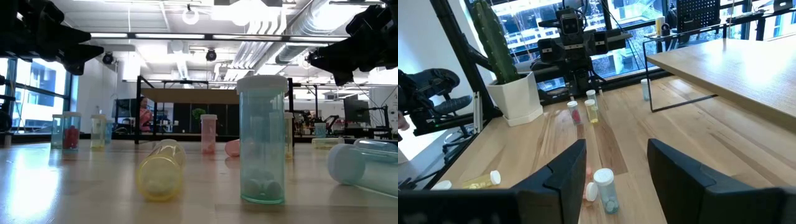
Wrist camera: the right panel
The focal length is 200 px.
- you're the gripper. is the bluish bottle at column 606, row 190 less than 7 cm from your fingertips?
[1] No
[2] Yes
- 1
